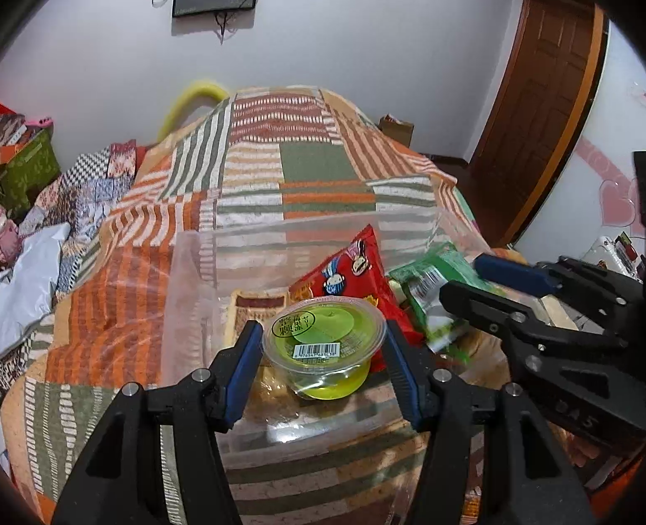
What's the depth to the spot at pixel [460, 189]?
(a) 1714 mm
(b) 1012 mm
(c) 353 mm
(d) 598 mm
a
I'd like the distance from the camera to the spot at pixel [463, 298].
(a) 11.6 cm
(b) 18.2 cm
a
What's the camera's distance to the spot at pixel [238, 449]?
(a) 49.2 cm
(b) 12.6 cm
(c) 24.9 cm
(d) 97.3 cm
b
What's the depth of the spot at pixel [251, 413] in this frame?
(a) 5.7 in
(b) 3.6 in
a
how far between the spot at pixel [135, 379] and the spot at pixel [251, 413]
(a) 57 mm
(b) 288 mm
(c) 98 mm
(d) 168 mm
c
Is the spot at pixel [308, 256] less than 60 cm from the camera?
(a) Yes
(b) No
a
